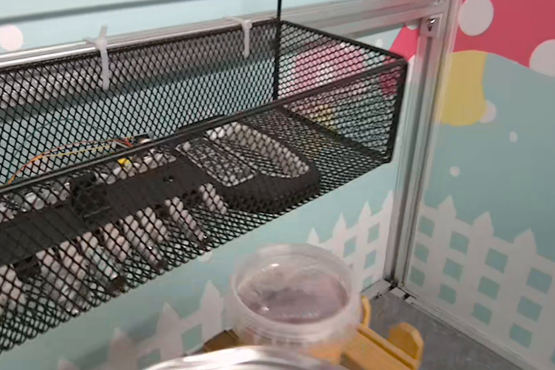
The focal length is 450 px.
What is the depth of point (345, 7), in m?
0.483
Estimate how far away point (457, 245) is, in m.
0.722
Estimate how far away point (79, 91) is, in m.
0.336
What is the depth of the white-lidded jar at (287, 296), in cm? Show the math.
True span ≈ 6.4 cm
Opposite edges: (230, 285), (361, 311)
Span in pixels = √((361 - 230)² + (311 - 285)²) = 134 px
Depth = focal length · true span / span in pixels = 450 · 6.4 / 134 = 21.5 cm
